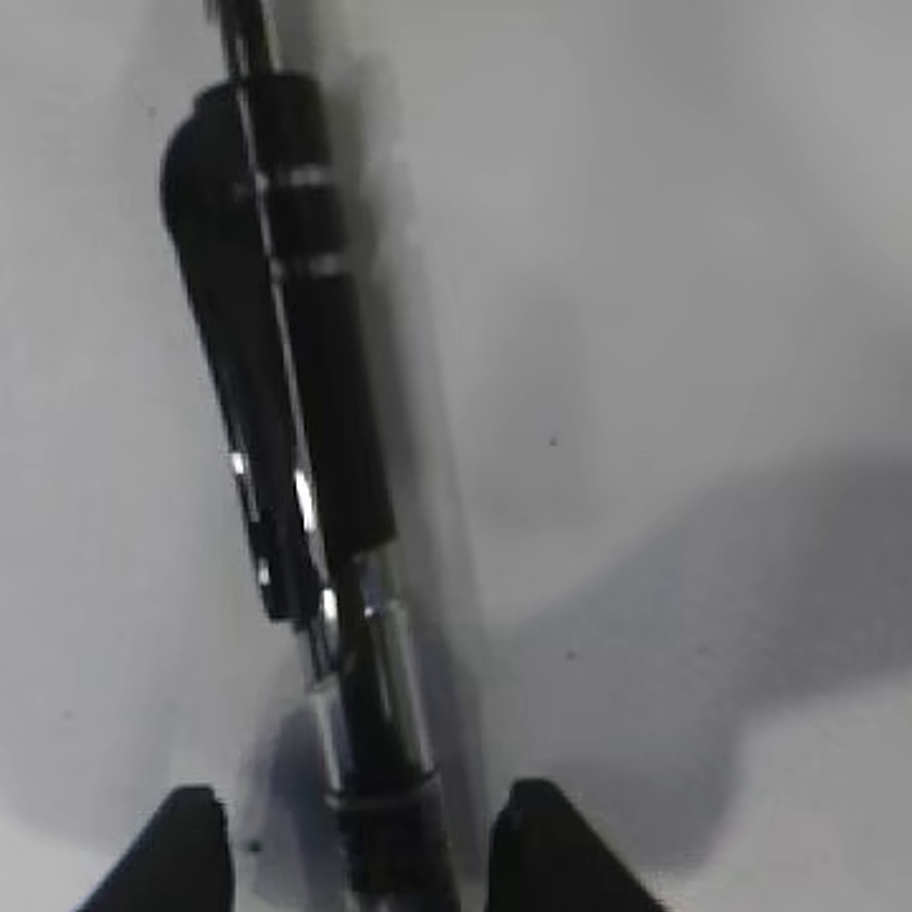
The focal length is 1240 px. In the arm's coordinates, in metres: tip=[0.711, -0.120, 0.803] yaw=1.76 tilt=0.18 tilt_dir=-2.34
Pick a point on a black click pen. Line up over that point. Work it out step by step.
Black click pen: pixel (249, 183)
Spot straight below the gripper: (352, 820)
Gap right in the picture ≈ -0.010 m
Gap up in the picture ≈ 0.060 m
Picture right, in the arm's axes = (cos(yaw), sin(yaw)) = (cos(1.76), sin(1.76)) = (-0.188, 0.982)
Picture up, in the arm's axes = (-sin(yaw), cos(yaw)) = (-0.982, -0.188)
Move = gap right · picture right + gap up · picture up = -0.010 · (-0.188, 0.982) + 0.060 · (-0.982, -0.188) = (-0.057, -0.021) m
New position = tip + move = (0.711, -0.120) + (-0.057, -0.021) = (0.654, -0.141) m
Length of the move = √((-0.057)² + (-0.021)²) = 0.061 m
Lined up already (within 0.02 m)? 0.061 ≥ 0.02, so no
